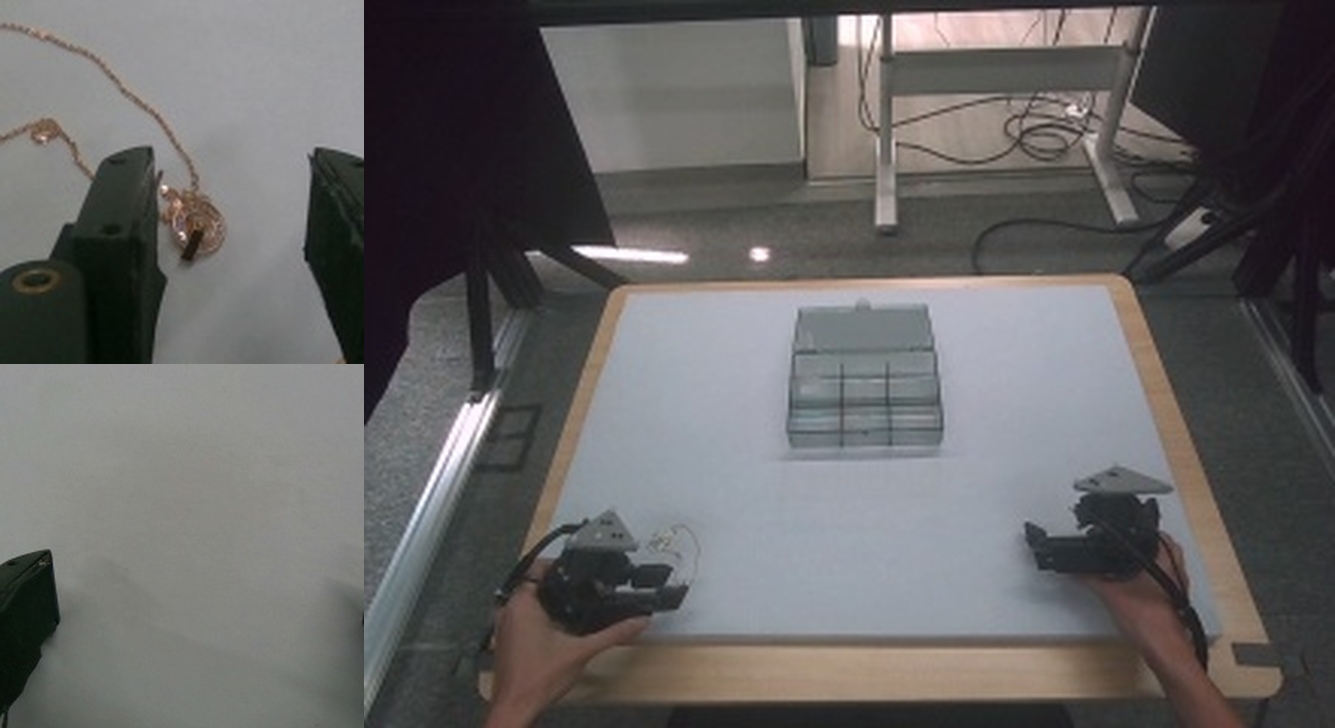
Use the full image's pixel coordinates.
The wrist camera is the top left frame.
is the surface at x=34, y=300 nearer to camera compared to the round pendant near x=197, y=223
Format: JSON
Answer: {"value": true}
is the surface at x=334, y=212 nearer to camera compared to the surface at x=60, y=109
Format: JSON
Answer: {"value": true}
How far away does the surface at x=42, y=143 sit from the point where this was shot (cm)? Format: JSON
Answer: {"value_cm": 12.8}
